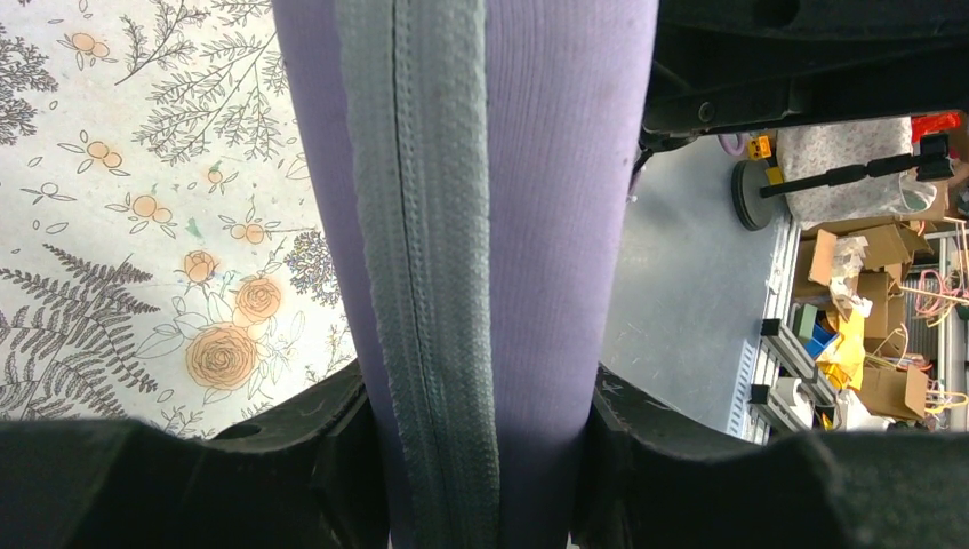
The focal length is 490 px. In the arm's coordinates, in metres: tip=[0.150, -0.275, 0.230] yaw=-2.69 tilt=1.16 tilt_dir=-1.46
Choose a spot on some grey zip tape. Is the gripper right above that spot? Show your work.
Grey zip tape: at (411, 42)
Going straight down, the gripper lands at: (277, 353)
Offset right in the image ≈ -0.069 m, after correcting for the viewing angle (in raw pixels, the point is right of the landing spot)
Offset up in the image ≈ 0.026 m
Image right, in the arm's axes = (cos(yaw), sin(yaw)) = (cos(-2.69), sin(-2.69)) = (-0.900, -0.436)
Image up, in the arm's axes = (-sin(yaw), cos(yaw)) = (0.436, -0.900)
Move = offset right × image right + offset up × image up = -0.069 × (-0.900, -0.436) + 0.026 × (0.436, -0.900) = (0.073, 0.007) m
Goal = tip + move = (0.150, -0.275) + (0.073, 0.007) = (0.223, -0.268) m
Length of the move = √(0.073² + 0.007²) = 0.073 m
Lined up (within 0.02 m)? 0.073 ≥ 0.02, so no
